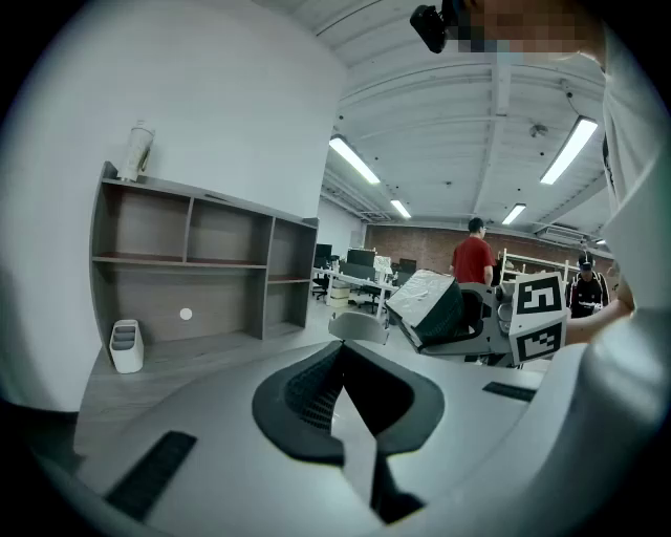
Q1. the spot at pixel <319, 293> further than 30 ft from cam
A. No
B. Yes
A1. A. No

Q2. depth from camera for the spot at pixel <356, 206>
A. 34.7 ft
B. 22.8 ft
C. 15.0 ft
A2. C. 15.0 ft

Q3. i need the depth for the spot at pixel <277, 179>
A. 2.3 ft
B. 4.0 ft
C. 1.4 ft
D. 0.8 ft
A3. A. 2.3 ft

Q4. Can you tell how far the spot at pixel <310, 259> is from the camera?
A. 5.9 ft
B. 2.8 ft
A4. B. 2.8 ft

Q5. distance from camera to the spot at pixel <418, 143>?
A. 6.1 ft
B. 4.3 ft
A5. A. 6.1 ft

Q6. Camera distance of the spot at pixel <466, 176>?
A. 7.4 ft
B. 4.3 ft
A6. A. 7.4 ft

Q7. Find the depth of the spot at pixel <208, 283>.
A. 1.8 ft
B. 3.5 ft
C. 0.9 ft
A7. A. 1.8 ft

